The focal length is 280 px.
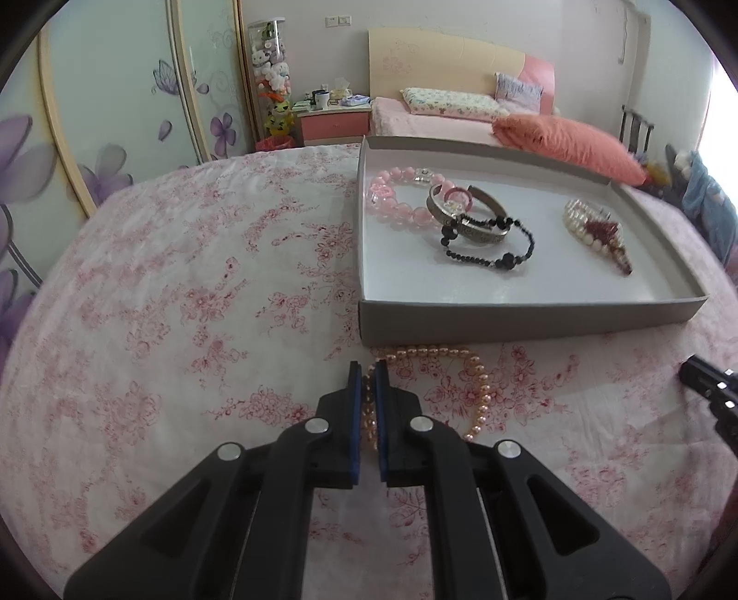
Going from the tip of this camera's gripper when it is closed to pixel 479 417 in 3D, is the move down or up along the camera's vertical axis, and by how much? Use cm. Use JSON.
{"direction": "down", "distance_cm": 1.8}

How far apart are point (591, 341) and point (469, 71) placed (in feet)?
7.259

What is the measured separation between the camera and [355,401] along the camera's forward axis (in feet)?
0.299

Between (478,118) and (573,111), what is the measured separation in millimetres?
1349

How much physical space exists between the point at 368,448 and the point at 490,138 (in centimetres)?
154.0

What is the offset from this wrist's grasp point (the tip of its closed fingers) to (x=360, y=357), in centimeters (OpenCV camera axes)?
(-0.3, -0.7, 0.7)

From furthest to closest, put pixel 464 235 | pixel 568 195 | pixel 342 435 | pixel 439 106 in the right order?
1. pixel 439 106
2. pixel 568 195
3. pixel 464 235
4. pixel 342 435

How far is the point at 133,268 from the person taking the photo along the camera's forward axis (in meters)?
0.184

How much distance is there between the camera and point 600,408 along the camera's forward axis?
0.109 meters

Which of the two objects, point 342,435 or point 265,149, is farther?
point 265,149

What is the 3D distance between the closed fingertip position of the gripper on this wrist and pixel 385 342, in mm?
18

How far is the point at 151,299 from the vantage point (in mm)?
162

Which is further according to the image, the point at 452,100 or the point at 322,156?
the point at 452,100

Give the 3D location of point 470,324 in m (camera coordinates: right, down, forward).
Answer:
(0.047, 0.011, 0.122)

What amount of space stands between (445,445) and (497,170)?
0.933 ft

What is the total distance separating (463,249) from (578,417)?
130 mm

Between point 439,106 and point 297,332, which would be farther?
point 439,106

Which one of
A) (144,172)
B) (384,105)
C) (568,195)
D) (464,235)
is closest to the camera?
(464,235)

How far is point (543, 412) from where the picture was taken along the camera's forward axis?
0.372 feet

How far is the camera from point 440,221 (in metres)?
0.187

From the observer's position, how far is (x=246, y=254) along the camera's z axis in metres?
0.186

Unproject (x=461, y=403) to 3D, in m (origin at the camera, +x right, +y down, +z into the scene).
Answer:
(0.044, 0.047, 0.121)

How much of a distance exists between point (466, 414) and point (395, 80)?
214.0 centimetres

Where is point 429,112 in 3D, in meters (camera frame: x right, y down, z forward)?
(0.364, -1.110, 1.373)

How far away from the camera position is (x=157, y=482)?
0.088m

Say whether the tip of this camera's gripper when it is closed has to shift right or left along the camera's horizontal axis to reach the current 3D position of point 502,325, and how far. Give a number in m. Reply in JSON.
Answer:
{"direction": "right", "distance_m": 0.064}

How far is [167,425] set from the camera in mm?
108
